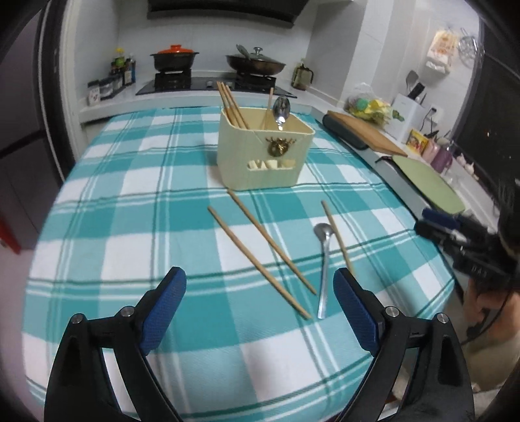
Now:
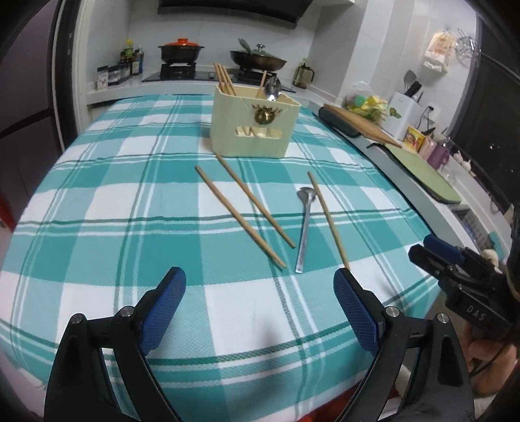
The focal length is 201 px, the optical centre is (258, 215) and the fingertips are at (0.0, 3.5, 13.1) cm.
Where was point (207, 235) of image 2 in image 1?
[234, 292]
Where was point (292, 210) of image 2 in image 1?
[311, 252]
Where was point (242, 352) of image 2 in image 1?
[273, 398]
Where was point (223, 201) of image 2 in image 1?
[243, 250]
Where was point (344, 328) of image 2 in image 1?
[363, 362]
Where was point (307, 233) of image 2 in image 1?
[327, 276]
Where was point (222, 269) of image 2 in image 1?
[252, 326]
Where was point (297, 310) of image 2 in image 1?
[322, 354]
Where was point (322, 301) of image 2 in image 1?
[343, 342]
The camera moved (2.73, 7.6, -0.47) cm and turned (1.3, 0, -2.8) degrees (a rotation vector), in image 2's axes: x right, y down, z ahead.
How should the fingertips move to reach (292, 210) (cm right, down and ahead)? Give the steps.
In image 1: (311, 252)
Lens distortion: small
Without the rotation = (311, 252) rotated by (-1.3, 0, 2.8) degrees = (309, 259)
Shift in y = 259 − 210 = 49 px
Pixels from centre = 259 − 215 = 44 px
Depth = (focal length × move down − pixels from centre × move ahead) ÷ shift = (201 × 7.6 − 44 × (-0.47)) ÷ 49 = (1527.6 − (-20.68)) ÷ 49 = 1548.28 ÷ 49 = 31.6 cm
Right of the camera = (x − centre x) × depth ÷ focal length = (292 − 258) × 31.6 ÷ 201 = 5.3 cm
Down from the camera = (y − centre y) × depth ÷ focal length = (210 − 215) × 31.6 ÷ 201 = -0.8 cm
Offset = (right, down, depth) − fingertips = (5.3, -0.8, 31.6) − (0.0, 3.5, 13.1) = (5.3, -4.3, 18.5) cm
Between the fingers? no
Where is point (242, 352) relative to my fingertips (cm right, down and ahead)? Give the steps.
In image 1: (273, 398)
Lens distortion: too large to triangulate
Estimated depth ≈ 14.9 cm
Right of the camera ≈ -1.4 cm
Down from the camera ≈ 12.3 cm
Offset = (right, down, depth) − fingertips = (-1.4, 12.3, 14.9) − (0.0, 3.5, 13.1) = (-1.4, 8.8, 1.8) cm
Between the fingers? no
